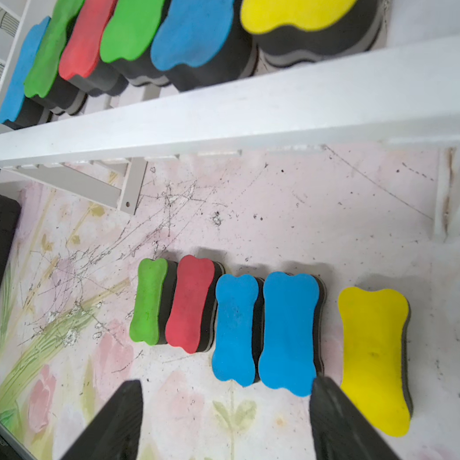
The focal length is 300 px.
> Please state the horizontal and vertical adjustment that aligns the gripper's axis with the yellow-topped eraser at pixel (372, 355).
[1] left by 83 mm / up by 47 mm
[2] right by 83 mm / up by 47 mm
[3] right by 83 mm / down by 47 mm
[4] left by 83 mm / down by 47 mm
[3]
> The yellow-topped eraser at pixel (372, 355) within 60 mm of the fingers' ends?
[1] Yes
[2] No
[2]
